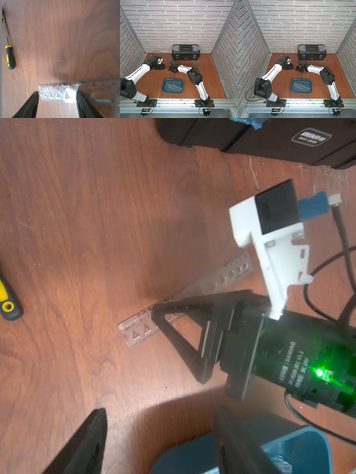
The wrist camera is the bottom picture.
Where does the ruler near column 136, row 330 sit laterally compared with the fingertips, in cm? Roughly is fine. 3 cm left
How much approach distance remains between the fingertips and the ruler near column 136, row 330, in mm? 131 mm
